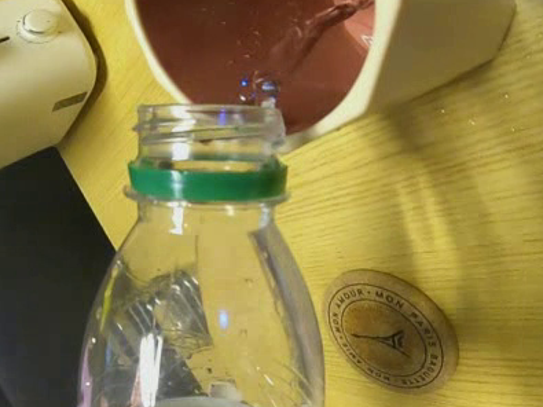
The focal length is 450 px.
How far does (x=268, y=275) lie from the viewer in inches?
3.58

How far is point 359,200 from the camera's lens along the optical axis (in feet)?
0.783

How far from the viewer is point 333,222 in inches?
10.31

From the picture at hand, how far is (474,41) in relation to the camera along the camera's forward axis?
0.119 meters

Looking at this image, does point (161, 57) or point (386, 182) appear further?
point (386, 182)

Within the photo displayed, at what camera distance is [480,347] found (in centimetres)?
21.5

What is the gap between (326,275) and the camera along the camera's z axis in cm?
29.0

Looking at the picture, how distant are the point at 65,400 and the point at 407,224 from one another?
512mm

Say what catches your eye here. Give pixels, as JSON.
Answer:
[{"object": "clear plastic bottle", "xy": [200, 381]}]

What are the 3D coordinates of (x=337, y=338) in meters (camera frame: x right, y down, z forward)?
(0.051, 0.111, 0.313)

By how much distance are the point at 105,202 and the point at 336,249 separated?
1.208 ft

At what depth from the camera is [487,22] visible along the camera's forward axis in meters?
0.117

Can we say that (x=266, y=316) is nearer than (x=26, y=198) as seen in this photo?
Yes

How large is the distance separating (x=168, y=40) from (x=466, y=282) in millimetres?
181

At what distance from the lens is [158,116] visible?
0.283ft

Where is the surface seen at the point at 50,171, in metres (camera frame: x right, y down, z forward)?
(-0.316, -0.064, 0.598)

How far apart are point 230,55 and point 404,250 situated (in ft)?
0.495

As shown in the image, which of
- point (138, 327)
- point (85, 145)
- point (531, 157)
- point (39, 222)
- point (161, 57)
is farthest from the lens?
point (39, 222)
